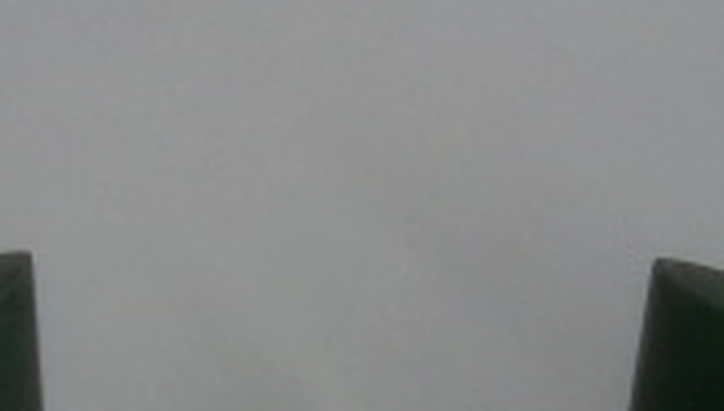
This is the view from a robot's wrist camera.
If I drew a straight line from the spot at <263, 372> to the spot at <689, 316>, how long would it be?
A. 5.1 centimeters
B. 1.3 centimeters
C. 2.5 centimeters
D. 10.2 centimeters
D. 10.2 centimeters
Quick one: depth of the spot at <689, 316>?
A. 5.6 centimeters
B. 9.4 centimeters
B. 9.4 centimeters
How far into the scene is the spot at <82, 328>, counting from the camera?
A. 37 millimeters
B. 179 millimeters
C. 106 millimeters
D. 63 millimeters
B. 179 millimeters
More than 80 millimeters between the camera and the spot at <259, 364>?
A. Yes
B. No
A. Yes
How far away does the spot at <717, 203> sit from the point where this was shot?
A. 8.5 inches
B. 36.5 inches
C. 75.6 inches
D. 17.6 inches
A. 8.5 inches
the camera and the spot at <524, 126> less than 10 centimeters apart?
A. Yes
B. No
B. No
